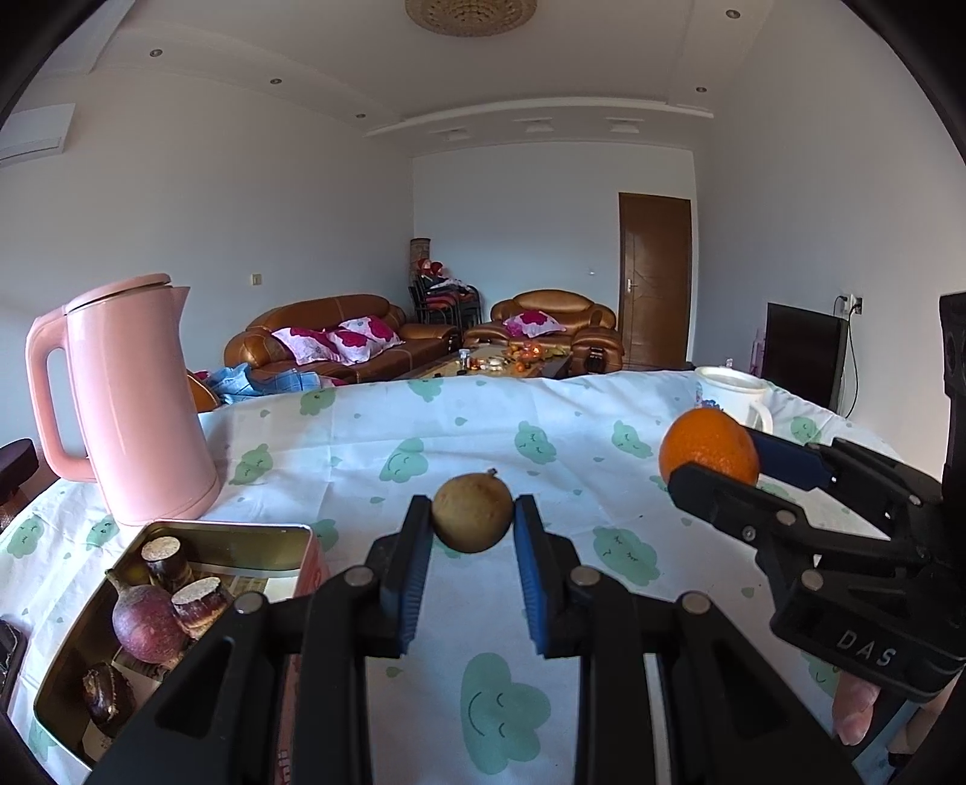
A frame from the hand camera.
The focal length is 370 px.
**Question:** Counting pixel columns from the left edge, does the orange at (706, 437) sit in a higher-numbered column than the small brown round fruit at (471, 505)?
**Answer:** Yes.

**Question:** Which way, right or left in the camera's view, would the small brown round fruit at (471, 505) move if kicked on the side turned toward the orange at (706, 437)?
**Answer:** Left.

